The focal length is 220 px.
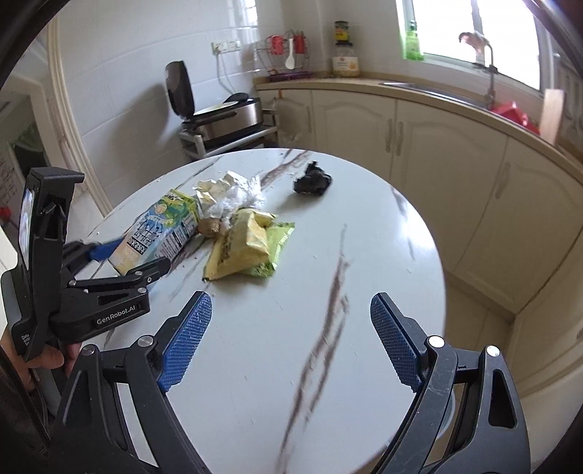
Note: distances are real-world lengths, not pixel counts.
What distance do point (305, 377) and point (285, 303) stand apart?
67 mm

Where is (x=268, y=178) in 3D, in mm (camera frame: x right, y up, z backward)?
(-32, 89, -352)

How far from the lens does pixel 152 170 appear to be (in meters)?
0.969

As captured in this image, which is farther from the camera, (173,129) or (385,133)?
(173,129)

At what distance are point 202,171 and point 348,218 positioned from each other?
12.40 inches

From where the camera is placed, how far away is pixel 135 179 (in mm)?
920

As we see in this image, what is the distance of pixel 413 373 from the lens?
0.062 meters

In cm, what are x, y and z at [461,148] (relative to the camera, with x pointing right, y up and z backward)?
(59.3, 29.3, -55.8)

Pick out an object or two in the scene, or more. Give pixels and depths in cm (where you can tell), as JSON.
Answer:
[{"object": "carton", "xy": [157, 233], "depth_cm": 20.7}, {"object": "pale blue bin", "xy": [449, 417]}, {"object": "green packet", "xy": [279, 244], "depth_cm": 23.0}]

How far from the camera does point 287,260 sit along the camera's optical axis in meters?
0.220

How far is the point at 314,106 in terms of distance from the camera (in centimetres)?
94.6

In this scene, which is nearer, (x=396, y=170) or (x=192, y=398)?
(x=192, y=398)

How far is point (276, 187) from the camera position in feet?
1.073

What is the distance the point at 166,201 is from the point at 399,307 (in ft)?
0.871

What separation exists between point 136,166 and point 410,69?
5.193 ft

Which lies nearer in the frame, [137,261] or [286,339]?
[286,339]

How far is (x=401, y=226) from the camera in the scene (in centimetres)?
23.5

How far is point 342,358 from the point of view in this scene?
14.1 cm
